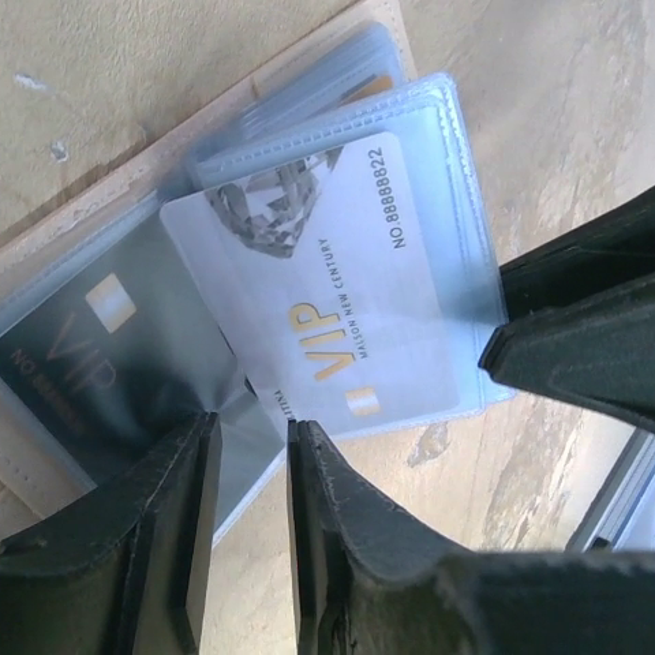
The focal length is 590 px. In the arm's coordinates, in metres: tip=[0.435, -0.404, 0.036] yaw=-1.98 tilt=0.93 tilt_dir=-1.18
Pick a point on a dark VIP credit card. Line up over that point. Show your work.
Dark VIP credit card: at (115, 362)
Where the gripper would land: (220, 414)
Error right in the picture ≈ -0.030 m
Error up in the picture ≈ 0.021 m
Picture right, in the arm's axes = (cos(yaw), sin(yaw)) = (cos(-1.98), sin(-1.98)) = (-0.398, -0.917)
Picture up, in the arm's axes = (-sin(yaw), cos(yaw)) = (0.917, -0.398)
Move = error right × picture right + error up × picture up = -0.030 × (-0.398, -0.917) + 0.021 × (0.917, -0.398) = (0.031, 0.019) m
New position = tip + move = (0.435, -0.404) + (0.031, 0.019) = (0.466, -0.385) m
Length of the move = √(0.031² + 0.019²) = 0.036 m
Lined up to begin with (within 0.02 m)? 0.036 ≥ 0.02, so no
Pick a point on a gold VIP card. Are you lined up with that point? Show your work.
Gold VIP card: at (296, 238)
Where the gripper would land: (220, 414)
Error right in the picture ≈ 0.003 m
Error up in the picture ≈ 0.048 m
Picture right, in the arm's axes = (cos(yaw), sin(yaw)) = (cos(-1.98), sin(-1.98)) = (-0.398, -0.917)
Picture up, in the arm's axes = (-sin(yaw), cos(yaw)) = (0.917, -0.398)
Move = error right × picture right + error up × picture up = 0.003 × (-0.398, -0.917) + 0.048 × (0.917, -0.398) = (0.043, -0.022) m
New position = tip + move = (0.435, -0.404) + (0.043, -0.022) = (0.478, -0.426) m
Length of the move = √(0.043² + (-0.022)²) = 0.048 m
Lined up (within 0.02 m)? 0.048 ≥ 0.02, so no
